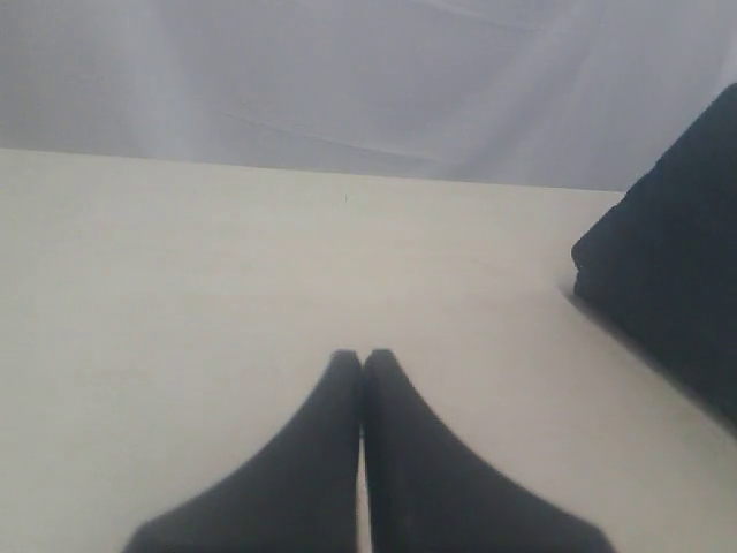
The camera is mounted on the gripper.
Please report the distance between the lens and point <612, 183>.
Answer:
About 1227 millimeters
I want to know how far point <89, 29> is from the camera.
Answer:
About 788 millimeters
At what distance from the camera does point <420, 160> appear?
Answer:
About 1100 millimeters
